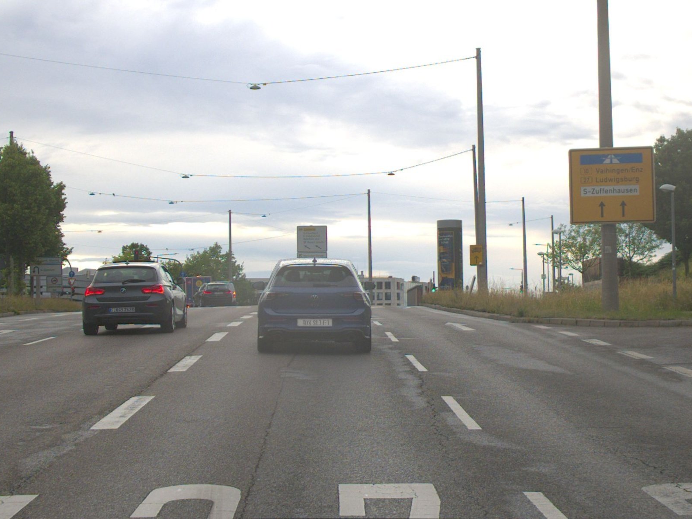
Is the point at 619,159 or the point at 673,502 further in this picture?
the point at 619,159

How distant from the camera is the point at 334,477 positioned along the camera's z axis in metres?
10.2

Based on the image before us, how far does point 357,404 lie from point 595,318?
55.9 ft

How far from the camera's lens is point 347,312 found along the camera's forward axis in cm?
2149

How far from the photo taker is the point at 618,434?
41.4ft

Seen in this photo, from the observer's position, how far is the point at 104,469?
35.0 ft

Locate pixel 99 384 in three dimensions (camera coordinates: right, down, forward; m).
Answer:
(-2.91, 1.47, 17.49)

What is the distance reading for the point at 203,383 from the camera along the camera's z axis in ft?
57.0

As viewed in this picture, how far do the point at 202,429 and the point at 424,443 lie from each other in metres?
2.12

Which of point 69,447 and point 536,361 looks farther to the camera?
point 536,361

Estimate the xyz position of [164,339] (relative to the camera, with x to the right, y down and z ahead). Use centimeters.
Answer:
(-327, 143, 2676)

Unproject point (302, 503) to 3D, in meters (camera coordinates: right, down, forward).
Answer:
(-0.26, 1.49, 9.10)

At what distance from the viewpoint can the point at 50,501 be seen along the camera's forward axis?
9168mm

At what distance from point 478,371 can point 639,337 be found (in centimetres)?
686

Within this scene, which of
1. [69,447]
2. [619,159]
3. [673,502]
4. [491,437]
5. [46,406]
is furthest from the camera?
[619,159]

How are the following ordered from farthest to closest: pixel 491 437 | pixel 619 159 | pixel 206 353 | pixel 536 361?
1. pixel 619 159
2. pixel 206 353
3. pixel 536 361
4. pixel 491 437

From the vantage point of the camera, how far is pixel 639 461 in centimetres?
1094

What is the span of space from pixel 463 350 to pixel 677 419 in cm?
969

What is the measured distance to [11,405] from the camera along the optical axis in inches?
605

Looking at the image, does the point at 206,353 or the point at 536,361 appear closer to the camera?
the point at 536,361

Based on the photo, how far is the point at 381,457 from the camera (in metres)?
11.2

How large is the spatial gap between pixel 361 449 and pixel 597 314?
20691 millimetres

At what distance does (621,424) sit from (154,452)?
14.1ft
